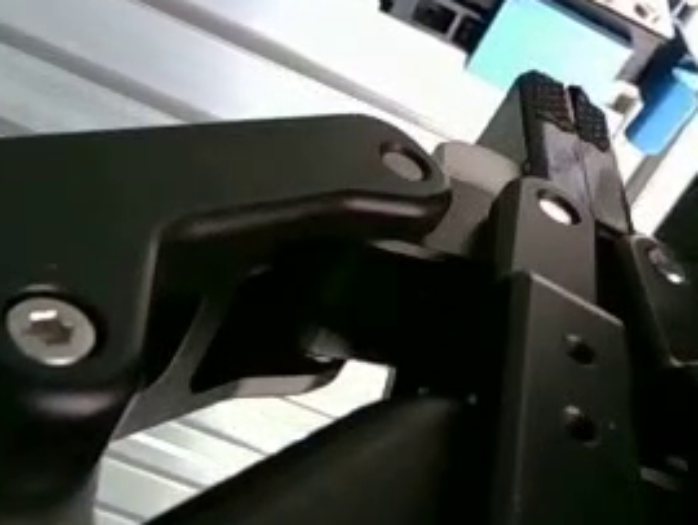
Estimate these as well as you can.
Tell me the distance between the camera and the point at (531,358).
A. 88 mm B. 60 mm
A.
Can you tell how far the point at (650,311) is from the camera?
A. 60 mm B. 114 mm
B.
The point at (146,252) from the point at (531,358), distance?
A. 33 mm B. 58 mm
A.
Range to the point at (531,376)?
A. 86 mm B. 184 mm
A.
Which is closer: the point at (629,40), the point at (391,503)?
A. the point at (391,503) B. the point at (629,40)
A.
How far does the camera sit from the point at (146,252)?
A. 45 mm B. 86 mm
B.
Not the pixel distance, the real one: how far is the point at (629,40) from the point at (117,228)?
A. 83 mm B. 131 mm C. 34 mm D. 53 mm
B.
